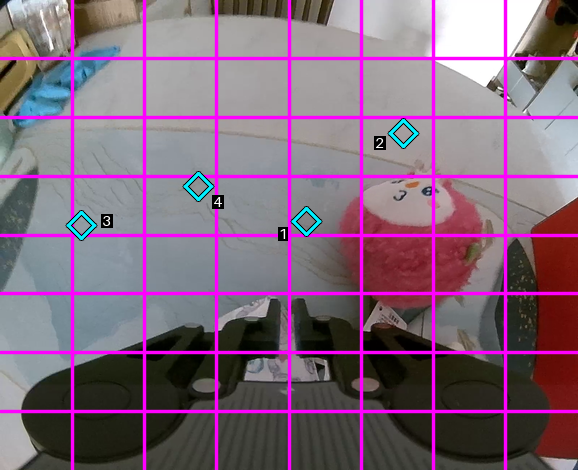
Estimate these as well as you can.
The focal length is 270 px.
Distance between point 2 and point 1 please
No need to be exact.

Roughly 6 inches.

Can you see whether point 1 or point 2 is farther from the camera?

Point 2.

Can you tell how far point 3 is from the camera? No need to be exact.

Roughly 8 inches.

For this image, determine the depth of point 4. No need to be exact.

Roughly 8 inches.

